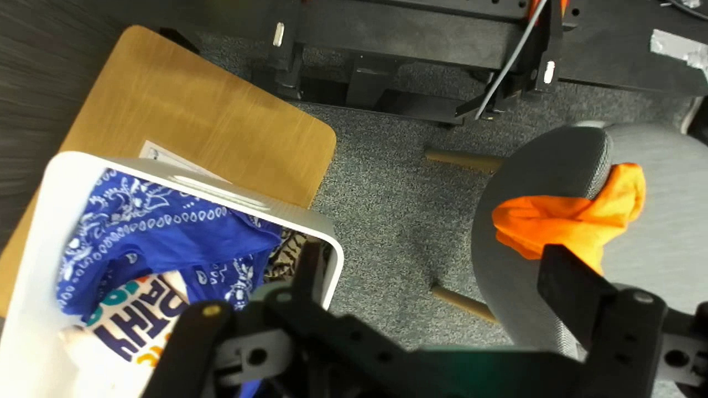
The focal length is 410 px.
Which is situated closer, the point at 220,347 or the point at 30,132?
the point at 220,347

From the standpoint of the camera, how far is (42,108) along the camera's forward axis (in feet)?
2.101

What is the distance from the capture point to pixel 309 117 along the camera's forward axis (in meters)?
0.544

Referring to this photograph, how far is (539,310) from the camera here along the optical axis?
0.523 meters

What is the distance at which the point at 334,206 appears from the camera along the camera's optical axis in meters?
1.220

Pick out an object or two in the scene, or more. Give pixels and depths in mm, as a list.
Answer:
- wooden stand [238, 127]: 541 mm
- white bin [50, 237]: 410 mm
- orange cloth [563, 221]: 433 mm
- grey upholstered chair [530, 171]: 644 mm

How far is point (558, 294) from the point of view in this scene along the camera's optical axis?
0.145 metres

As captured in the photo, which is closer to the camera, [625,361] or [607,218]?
[625,361]

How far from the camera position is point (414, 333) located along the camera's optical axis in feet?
4.122

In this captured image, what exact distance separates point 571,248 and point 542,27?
224mm

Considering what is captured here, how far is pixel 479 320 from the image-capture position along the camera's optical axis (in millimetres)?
1264

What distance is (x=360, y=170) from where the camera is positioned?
1.212m

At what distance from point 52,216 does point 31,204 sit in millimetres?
195

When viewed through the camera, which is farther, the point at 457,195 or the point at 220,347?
the point at 457,195

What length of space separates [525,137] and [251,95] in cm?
94.6

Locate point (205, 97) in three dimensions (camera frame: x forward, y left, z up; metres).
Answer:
(0.537, 0.198, 0.139)

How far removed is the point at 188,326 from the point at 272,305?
22 mm

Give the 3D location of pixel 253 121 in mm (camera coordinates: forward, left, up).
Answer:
(541, 136, 107)
